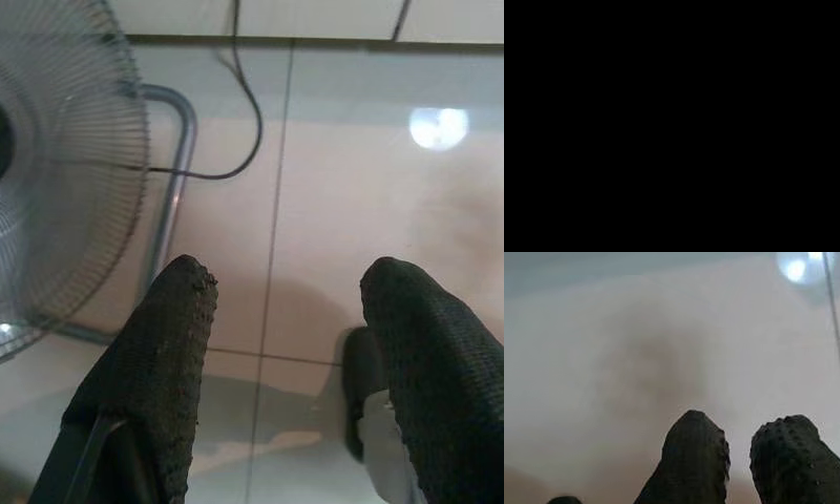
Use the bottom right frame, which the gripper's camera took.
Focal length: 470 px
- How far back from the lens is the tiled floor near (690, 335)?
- 674 mm
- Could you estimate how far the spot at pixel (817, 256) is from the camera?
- 655 mm
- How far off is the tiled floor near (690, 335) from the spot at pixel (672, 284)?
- 86 mm
